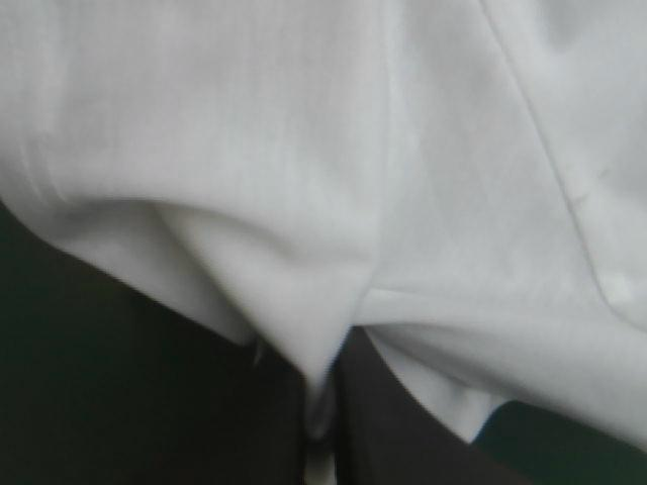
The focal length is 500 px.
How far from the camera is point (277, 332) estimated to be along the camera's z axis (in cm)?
10.3

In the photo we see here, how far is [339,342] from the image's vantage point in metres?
0.101

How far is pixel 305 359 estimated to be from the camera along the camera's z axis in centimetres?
9.5

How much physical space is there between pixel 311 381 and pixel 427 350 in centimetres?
3.0

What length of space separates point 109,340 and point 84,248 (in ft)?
0.072

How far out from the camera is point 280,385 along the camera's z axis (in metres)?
0.084

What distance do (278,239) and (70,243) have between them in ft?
0.146

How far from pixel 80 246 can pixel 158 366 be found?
3.2 cm

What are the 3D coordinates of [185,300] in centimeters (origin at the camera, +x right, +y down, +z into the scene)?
(-2.9, 1.8, 11.0)

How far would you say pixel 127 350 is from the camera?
0.114 m

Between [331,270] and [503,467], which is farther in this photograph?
[331,270]

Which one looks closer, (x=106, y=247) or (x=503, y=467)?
(x=503, y=467)

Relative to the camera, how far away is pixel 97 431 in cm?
11.9

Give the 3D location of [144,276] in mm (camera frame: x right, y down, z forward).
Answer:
(-38, 13, 109)

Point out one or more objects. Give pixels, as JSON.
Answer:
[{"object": "T-shirt", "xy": [303, 182]}]

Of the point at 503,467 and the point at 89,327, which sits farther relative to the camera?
the point at 89,327

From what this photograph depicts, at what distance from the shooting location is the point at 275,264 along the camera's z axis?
10.5 centimetres

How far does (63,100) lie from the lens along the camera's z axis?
0.102 m
